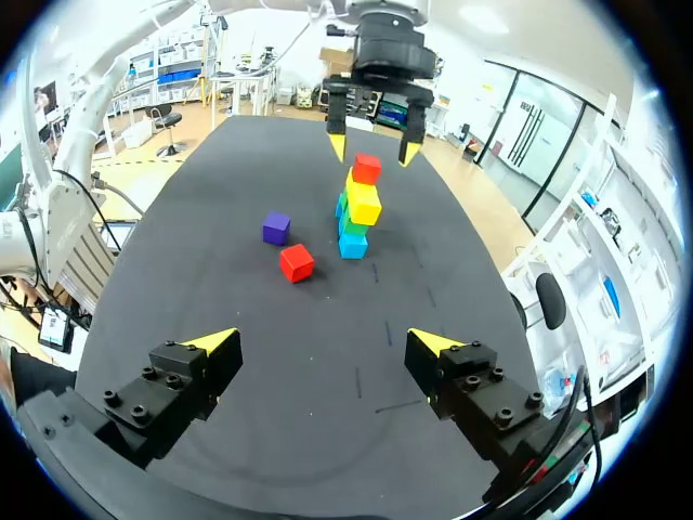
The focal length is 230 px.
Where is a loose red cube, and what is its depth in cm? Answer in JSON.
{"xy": [295, 263], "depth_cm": 26.0}
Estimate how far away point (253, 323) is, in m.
0.231
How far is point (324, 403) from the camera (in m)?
0.190
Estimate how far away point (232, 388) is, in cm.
17.9
